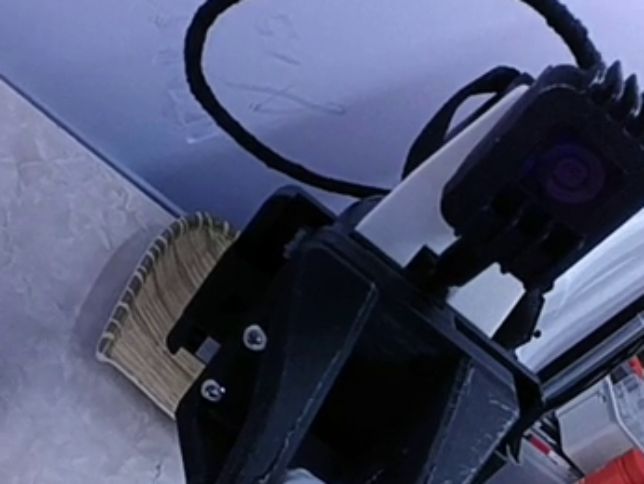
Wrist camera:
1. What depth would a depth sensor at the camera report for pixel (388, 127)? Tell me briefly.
Roughly 60.5 centimetres from the viewpoint.
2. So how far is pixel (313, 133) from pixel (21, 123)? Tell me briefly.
About 26.6 centimetres.
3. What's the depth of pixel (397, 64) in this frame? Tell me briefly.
Around 57.5 centimetres.
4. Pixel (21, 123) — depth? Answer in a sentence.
It's roughly 50.2 centimetres from the lens.
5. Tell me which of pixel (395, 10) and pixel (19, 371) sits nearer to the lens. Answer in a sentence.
The nearer one is pixel (19, 371).
